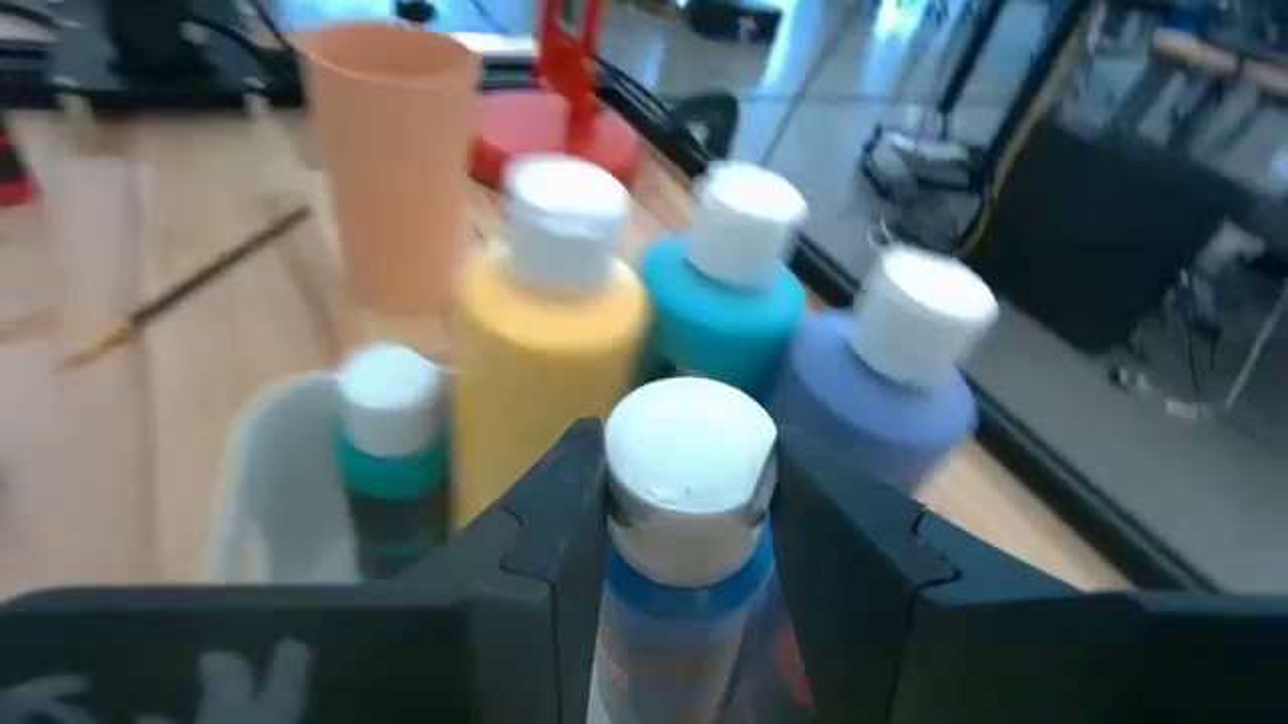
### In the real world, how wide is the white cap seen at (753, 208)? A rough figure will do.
3 cm.

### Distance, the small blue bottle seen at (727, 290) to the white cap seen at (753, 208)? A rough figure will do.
2 cm.

